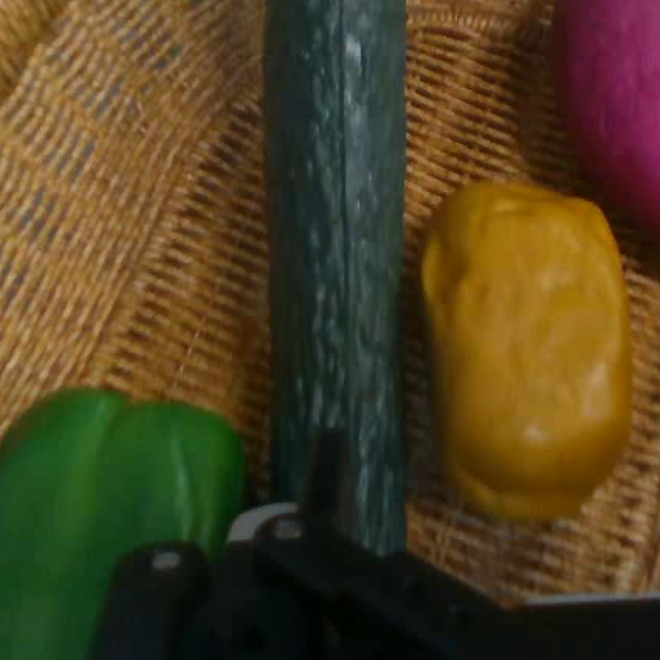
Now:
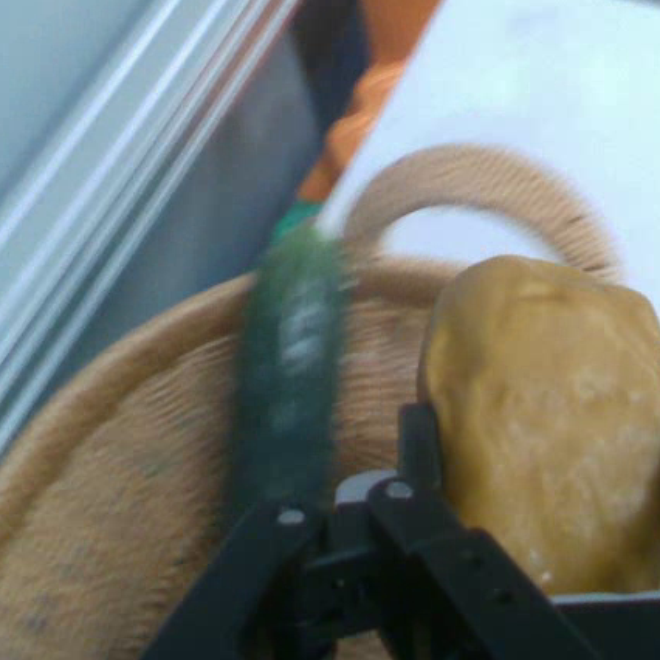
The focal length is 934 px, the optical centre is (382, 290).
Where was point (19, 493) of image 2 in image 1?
[5, 45]
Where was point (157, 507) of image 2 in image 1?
[176, 96]
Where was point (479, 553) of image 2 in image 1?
on the gripper
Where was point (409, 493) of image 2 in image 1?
on the gripper
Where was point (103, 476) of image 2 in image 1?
[107, 47]
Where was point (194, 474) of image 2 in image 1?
[219, 58]
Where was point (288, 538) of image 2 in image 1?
on the gripper
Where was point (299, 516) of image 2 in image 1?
on the gripper
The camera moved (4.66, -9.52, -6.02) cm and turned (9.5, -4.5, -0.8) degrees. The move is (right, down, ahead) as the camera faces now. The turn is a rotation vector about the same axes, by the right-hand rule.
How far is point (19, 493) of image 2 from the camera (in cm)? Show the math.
Match in image 1: (5, 45)
Lens distortion: small
With the camera's turn undone = (5, 45) rotated by (-9.5, 4.5, 0.8) degrees = (100, 205)
Disparity in y = 205 - 493 = -288 px
Pixels from centre = 205 - 290 = -85 px
Depth = (focal length * move down - pixels from centre * move ahead) / disparity = (934 * (-9.52) - (-85) * (-6.02)) / (-288) = (-8891.68 - 511.7) / (-288) = -9403.38 / (-288) = 32.7 cm
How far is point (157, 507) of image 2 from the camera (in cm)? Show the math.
Match in image 1: (176, 96)
Lens distortion: small
With the camera's turn undone = (176, 96) rotated by (-9.5, 4.5, 0.8) degrees = (257, 253)
Disparity in y = 253 - 507 = -254 px
Pixels from centre = 253 - 290 = -37 px
Depth = (focal length * move down - pixels from centre * move ahead) / disparity = (934 * (-9.52) - (-37) * (-6.02)) / (-254) = (-8891.68 - 222.74) / (-254) = -9114.42 / (-254) = 35.9 cm
